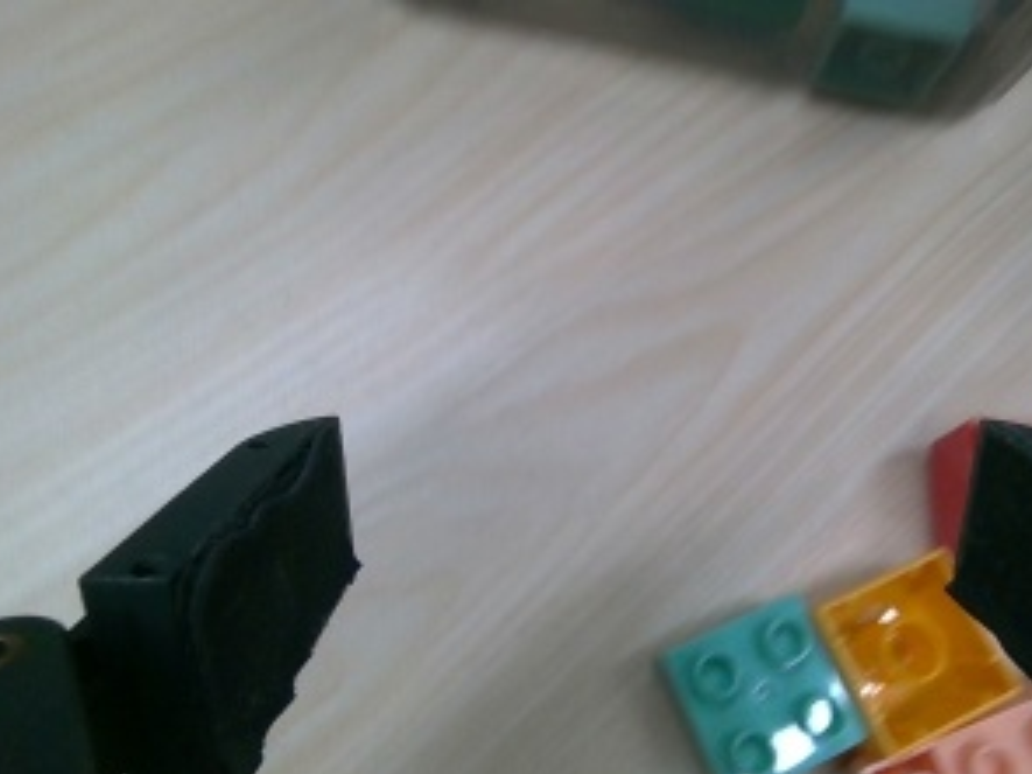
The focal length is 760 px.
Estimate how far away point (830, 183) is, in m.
0.217
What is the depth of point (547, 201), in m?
0.209
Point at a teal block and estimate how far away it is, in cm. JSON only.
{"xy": [760, 691], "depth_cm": 15.2}
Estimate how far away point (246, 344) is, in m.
0.191
